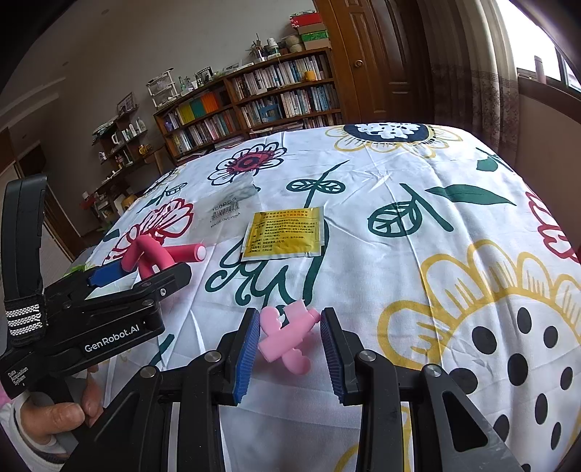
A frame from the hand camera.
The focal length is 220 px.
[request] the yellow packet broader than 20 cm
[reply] No.
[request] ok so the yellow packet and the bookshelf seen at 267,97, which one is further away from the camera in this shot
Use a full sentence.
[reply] Comparing the yellow packet with the bookshelf seen at 267,97, the object at greater depth is the bookshelf.
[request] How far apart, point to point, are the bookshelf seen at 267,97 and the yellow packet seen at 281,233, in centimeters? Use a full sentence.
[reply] Measured point to point, the bookshelf seen at 267,97 and the yellow packet seen at 281,233 are 172.4 cm apart.
